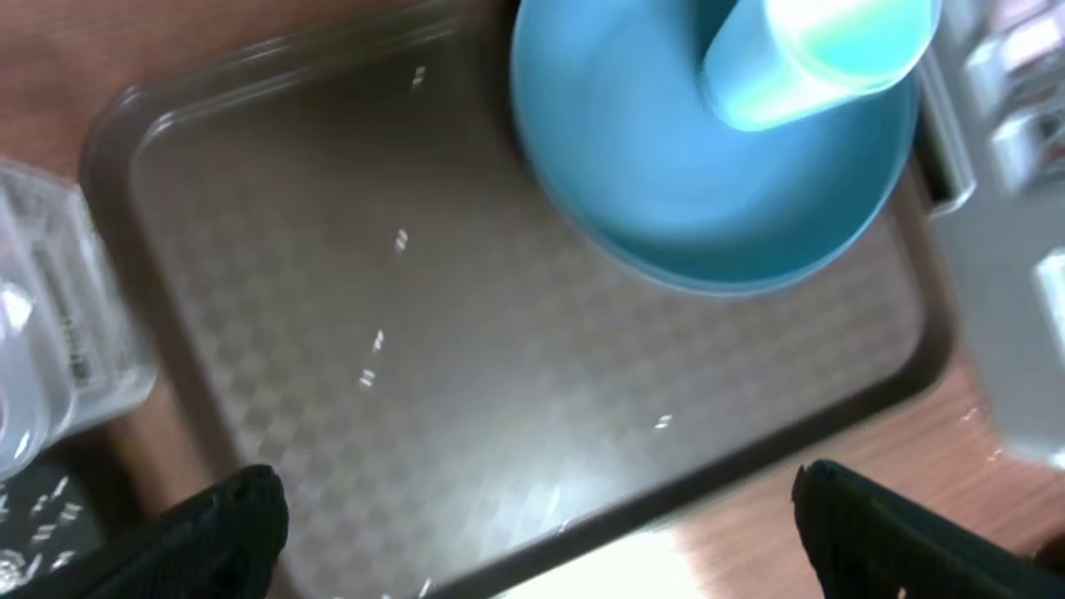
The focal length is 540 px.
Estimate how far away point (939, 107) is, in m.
0.285
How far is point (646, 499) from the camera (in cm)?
29.7
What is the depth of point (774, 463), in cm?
30.0
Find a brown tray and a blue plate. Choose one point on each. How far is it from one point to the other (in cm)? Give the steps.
Brown tray: pixel (493, 400), depth ≈ 28.7 cm
Blue plate: pixel (726, 208), depth ≈ 30.4 cm
Difference in the image plane ≈ 16.7 cm
Depth difference = 30.4 − 28.7 = 1.7 cm
Straight-line distance = √(difference in the image plane² + depth difference²) = √(16.7² + 1.7²) = 16.8 cm
